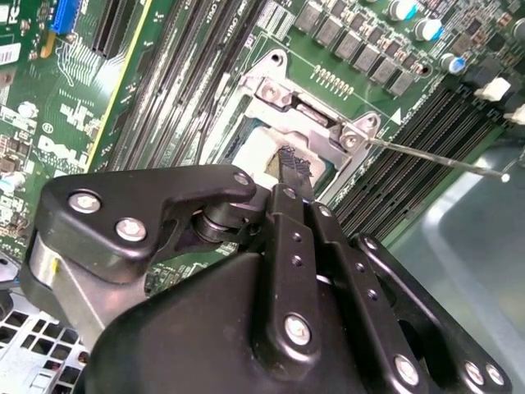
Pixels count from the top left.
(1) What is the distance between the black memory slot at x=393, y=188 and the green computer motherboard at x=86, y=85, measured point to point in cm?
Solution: 16.6 centimetres.
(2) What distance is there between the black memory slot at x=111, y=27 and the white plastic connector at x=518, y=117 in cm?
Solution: 17.9 centimetres.
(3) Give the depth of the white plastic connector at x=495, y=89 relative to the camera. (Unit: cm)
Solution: 13.6 centimetres.
